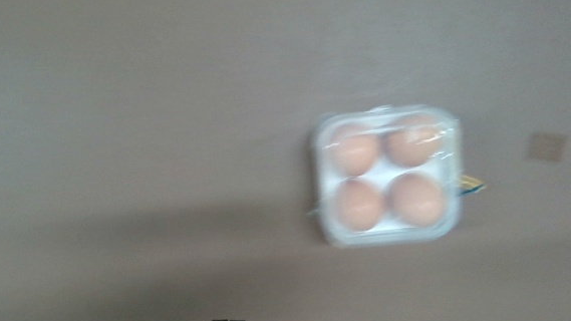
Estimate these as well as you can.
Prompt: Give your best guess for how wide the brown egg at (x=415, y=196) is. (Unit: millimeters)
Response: ~41 millimeters.

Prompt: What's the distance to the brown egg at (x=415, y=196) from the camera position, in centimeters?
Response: ~29.0 centimeters.

